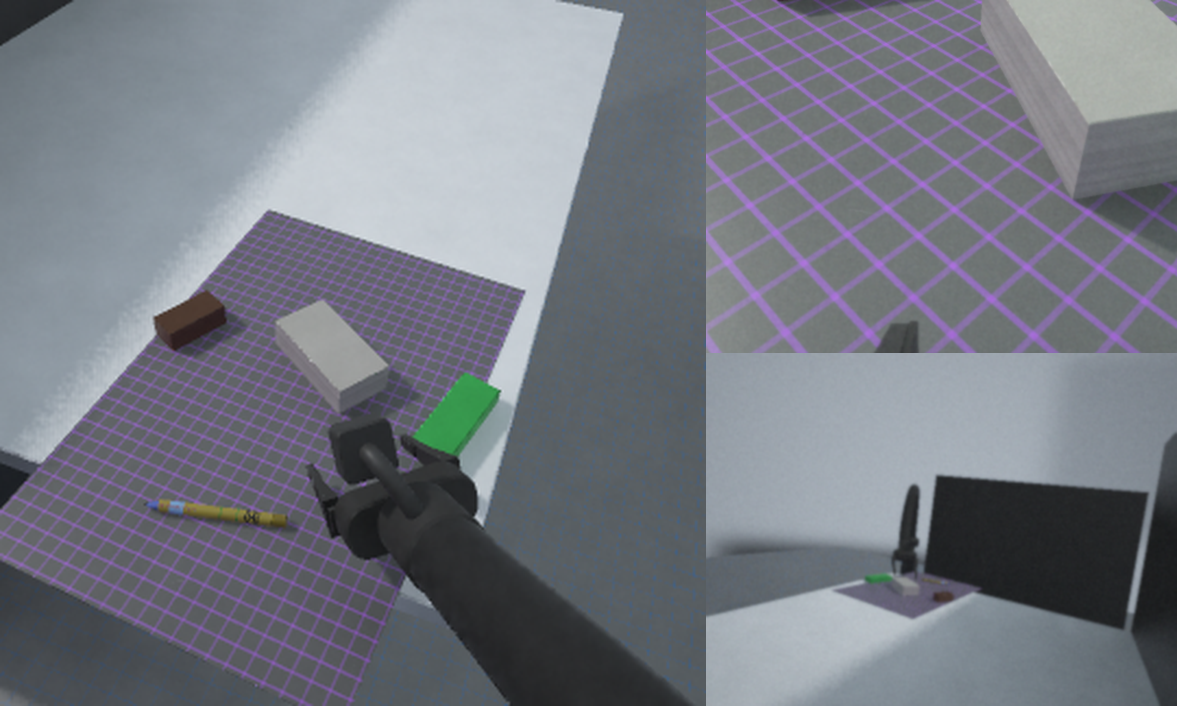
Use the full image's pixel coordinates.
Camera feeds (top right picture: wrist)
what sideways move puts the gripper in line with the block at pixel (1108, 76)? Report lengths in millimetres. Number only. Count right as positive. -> 16
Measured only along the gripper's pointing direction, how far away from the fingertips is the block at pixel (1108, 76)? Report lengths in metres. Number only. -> 0.066
